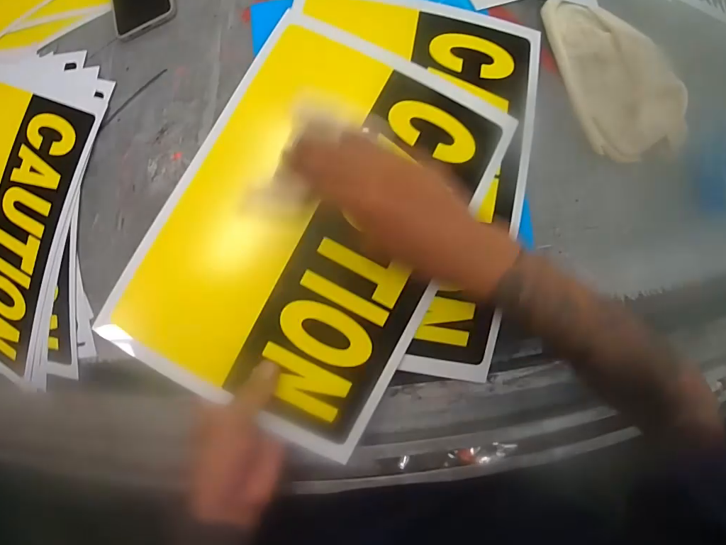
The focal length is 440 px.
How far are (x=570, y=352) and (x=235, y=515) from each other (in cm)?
29.2

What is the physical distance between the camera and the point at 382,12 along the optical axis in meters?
0.365

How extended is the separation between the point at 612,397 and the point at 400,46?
369 mm

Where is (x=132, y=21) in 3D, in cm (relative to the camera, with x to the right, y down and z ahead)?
(-25.4, -27.5, 37.3)

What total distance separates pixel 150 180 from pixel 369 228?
0.764 feet

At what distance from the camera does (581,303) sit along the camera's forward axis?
1.026ft

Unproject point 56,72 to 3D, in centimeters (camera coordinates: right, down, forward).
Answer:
(-35.9, -22.9, 37.7)

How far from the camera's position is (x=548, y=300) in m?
0.313

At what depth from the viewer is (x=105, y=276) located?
0.398m

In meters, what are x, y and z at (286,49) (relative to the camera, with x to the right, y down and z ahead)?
(-0.070, -0.206, 0.363)

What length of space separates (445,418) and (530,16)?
1.397 feet

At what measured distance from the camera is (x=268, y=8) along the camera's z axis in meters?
0.380

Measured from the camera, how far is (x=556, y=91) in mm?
390

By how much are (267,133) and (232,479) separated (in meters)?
0.289

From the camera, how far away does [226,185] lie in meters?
0.359

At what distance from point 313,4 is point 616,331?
0.402m

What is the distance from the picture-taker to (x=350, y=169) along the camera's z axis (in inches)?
12.76

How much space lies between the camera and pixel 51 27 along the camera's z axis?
373 millimetres
